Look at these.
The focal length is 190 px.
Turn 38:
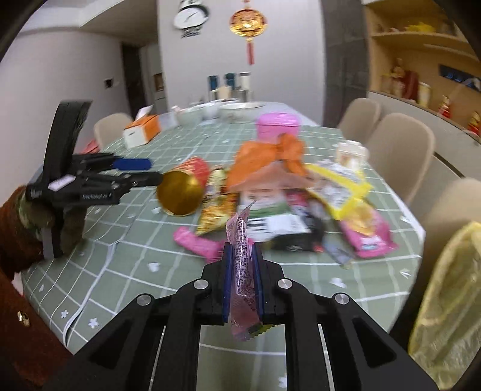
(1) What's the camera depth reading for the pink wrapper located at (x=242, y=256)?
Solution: approx. 0.111 m
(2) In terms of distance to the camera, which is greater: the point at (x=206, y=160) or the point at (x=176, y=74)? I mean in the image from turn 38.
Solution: the point at (x=176, y=74)
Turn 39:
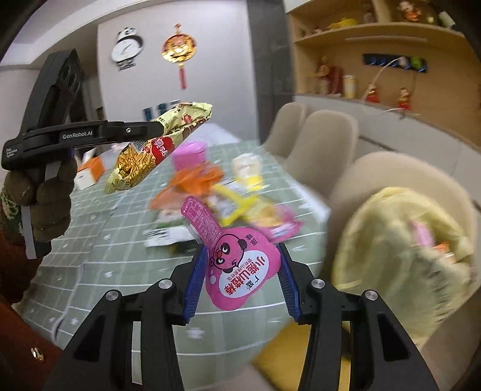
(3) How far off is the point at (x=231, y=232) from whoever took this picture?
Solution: approx. 0.115 m
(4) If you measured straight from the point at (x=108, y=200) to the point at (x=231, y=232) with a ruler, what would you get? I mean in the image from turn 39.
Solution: approx. 0.482 m
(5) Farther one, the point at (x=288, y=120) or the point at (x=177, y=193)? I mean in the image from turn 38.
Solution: the point at (x=288, y=120)
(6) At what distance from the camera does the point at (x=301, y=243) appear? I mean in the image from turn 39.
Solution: approx. 0.263 m
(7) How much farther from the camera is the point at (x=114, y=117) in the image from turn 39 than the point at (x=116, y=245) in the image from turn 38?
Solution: 1.412 m
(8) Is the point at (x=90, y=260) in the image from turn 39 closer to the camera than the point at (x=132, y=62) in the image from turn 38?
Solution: yes
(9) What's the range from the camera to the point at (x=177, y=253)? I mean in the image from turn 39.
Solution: approx. 0.265 m
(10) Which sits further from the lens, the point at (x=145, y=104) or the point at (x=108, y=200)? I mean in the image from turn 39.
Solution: the point at (x=145, y=104)
